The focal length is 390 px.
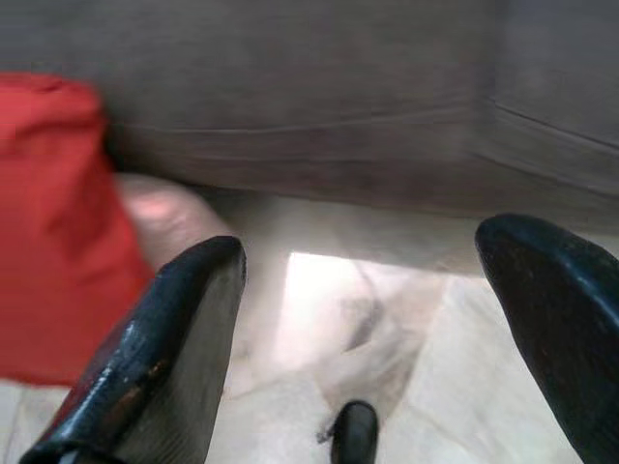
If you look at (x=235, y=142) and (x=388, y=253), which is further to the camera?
(x=388, y=253)

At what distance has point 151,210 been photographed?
39.5cm

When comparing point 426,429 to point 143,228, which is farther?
point 426,429

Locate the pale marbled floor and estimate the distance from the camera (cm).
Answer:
[368,320], 64.4 cm

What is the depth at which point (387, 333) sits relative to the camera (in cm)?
63.6

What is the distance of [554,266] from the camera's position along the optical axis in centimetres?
7.1

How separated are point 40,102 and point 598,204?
1.395 feet

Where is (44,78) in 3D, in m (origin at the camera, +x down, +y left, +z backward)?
(-0.114, 0.200, -0.291)

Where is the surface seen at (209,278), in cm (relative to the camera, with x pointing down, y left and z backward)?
(0.9, 1.9, -7.2)

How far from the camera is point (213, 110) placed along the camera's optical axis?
0.968 feet

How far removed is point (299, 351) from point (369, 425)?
159mm

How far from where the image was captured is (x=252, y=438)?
636 millimetres

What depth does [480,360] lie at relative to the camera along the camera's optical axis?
612 millimetres

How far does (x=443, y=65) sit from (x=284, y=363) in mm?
531

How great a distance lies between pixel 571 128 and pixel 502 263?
0.720 feet

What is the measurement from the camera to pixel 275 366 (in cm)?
64.9

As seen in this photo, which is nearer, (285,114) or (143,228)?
(285,114)

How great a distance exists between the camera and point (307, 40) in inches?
10.17
